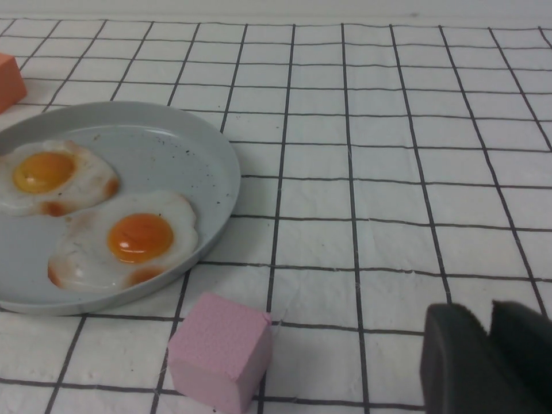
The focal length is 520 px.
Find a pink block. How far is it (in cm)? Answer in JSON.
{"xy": [220, 345], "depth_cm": 22.2}
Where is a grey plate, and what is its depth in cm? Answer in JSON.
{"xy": [167, 151], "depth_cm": 37.6}
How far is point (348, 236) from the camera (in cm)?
31.3
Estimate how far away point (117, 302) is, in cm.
27.0
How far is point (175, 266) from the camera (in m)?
0.276
